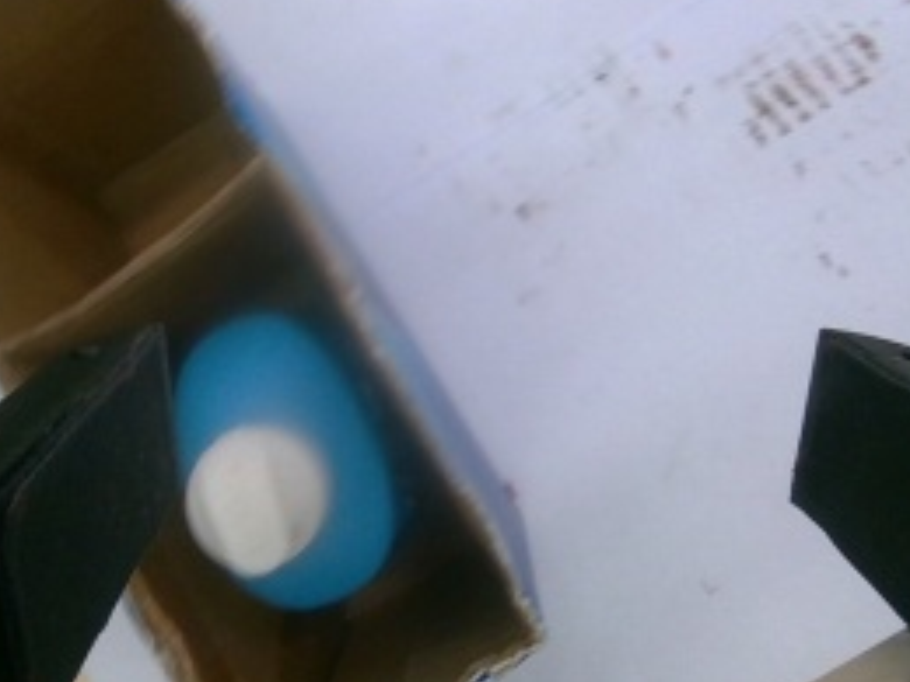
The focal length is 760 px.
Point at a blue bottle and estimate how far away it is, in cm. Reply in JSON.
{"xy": [281, 459], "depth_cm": 20.0}
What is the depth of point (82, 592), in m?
0.075
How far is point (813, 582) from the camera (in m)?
0.352
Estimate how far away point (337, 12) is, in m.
0.378
